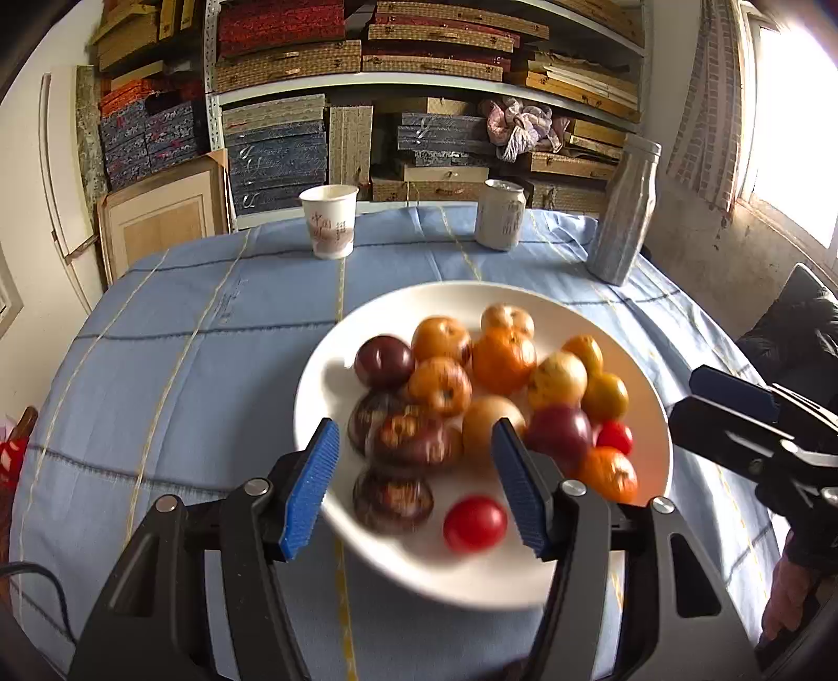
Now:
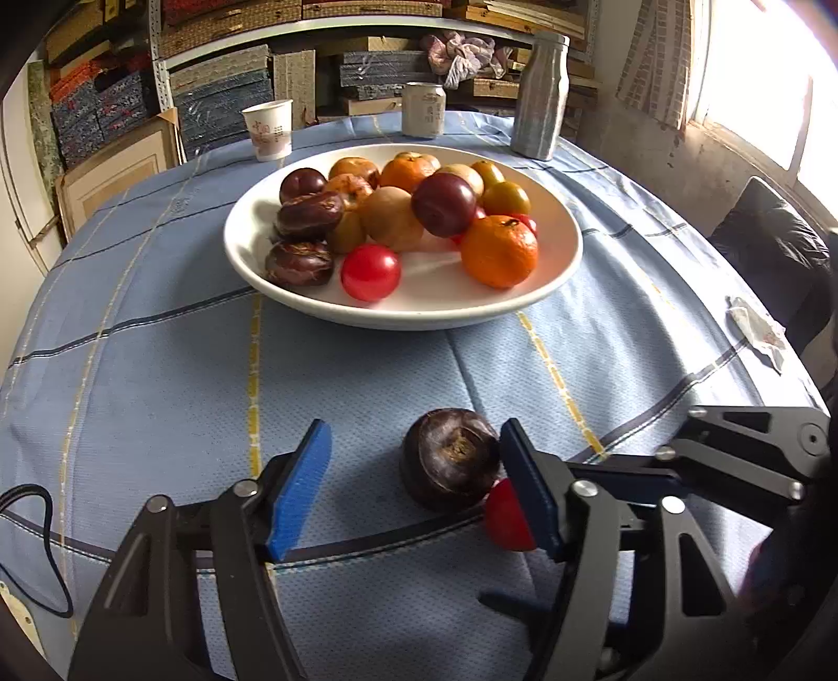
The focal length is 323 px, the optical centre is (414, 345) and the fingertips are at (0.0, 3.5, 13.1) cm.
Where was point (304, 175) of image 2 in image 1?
[387, 348]
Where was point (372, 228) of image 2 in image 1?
[474, 453]
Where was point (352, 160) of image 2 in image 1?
[442, 324]
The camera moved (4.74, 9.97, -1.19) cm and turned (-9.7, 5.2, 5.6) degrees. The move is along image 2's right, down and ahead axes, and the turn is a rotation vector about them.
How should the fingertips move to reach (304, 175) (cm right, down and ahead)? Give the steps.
Match in image 1: (387, 348)
Lens distortion: too large to triangulate
Depth by eye: about 21.0 cm
Right of the camera: about -8.3 cm
Down from the camera: about -12.9 cm
From the fingertips = (right, down, depth) - fingertips = (-8.3, -12.9, 21.0) - (0.0, 3.5, 13.1) = (-8.3, -16.4, 7.9) cm
Between the fingers? no
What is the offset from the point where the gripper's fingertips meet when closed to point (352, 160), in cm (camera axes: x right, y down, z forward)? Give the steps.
Match in image 1: (442, 324)
Lens distortion: too large to triangulate
Depth by eye: about 23.1 cm
Right of the camera: about -5.1 cm
Down from the camera: about -15.2 cm
From the fingertips = (right, down, depth) - fingertips = (-5.1, -15.2, 23.1) - (0.0, 3.5, 13.1) = (-5.1, -18.7, 10.0) cm
Between the fingers? no
